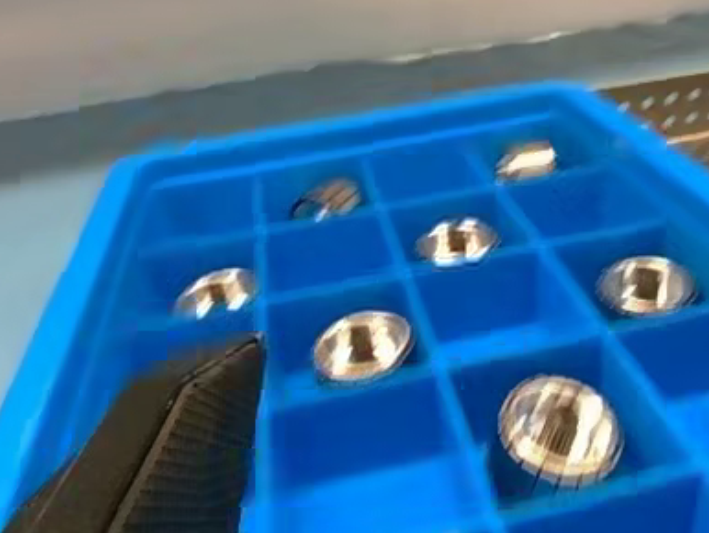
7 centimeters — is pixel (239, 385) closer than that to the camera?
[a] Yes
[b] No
[b]
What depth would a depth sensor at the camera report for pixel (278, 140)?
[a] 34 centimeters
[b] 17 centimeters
[a]
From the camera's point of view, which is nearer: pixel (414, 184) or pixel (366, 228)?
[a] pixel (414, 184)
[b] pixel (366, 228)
[b]
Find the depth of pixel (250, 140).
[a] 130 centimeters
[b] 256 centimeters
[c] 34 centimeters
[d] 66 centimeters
[c]
